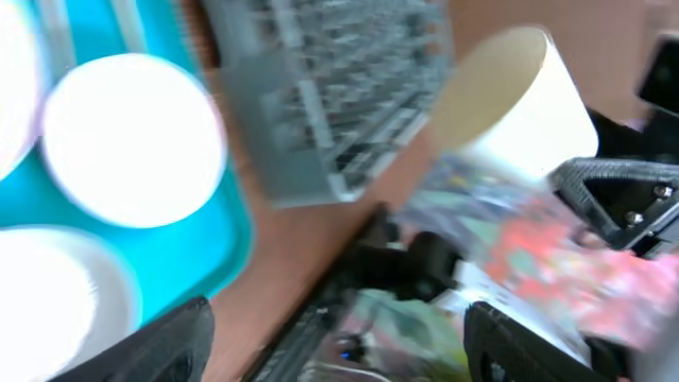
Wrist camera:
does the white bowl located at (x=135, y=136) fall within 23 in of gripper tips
Yes

